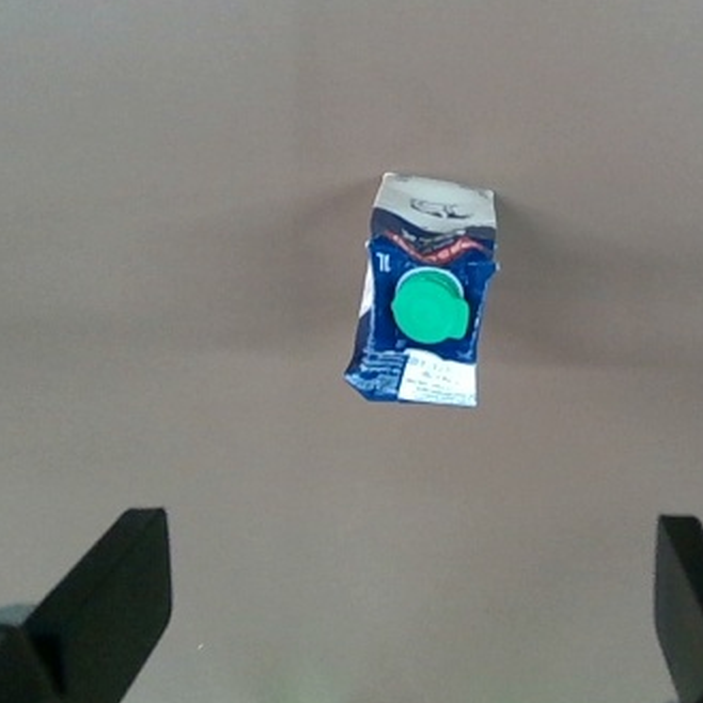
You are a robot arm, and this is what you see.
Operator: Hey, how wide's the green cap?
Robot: approximately 3.3 cm
